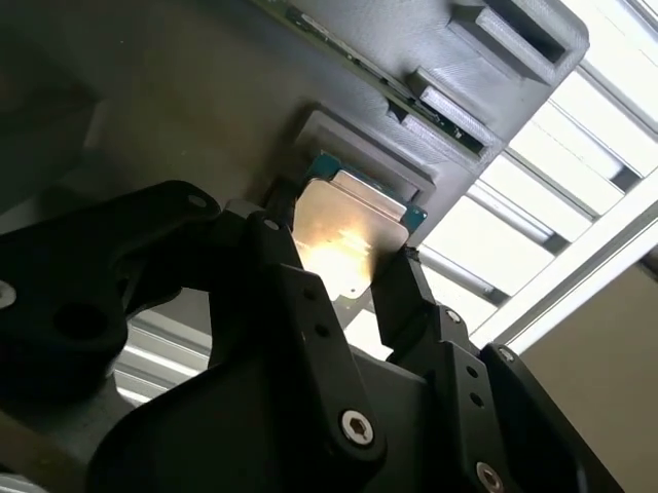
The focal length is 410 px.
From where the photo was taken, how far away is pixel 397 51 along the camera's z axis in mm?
144

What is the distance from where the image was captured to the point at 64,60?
0.145 m

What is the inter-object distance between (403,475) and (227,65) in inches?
5.51

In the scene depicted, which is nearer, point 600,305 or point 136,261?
point 136,261

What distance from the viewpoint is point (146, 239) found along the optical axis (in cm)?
8.7

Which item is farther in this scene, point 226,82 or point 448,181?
point 448,181

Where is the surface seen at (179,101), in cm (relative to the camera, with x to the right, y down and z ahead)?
(-5.6, -5.5, 15.3)

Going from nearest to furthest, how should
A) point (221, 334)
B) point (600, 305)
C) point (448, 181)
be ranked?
point (221, 334), point (448, 181), point (600, 305)

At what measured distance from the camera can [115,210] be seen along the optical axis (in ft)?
0.302

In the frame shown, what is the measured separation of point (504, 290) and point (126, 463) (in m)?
0.200

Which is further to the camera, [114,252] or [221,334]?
[221,334]

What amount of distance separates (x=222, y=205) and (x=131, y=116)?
0.161 ft

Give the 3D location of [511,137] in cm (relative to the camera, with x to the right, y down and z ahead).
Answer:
(7.3, -4.3, 16.1)

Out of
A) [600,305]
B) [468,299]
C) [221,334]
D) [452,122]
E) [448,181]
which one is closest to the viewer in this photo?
[221,334]

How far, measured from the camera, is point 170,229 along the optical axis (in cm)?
9.4

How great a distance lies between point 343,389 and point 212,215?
61 millimetres

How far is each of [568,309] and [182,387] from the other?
21.6cm

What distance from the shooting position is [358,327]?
22.4 cm

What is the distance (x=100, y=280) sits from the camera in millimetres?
70

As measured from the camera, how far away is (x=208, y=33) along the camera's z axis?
141 mm

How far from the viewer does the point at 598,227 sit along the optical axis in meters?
0.193

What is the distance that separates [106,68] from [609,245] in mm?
235

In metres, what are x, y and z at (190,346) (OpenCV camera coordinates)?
(-0.078, 0.058, 0.231)
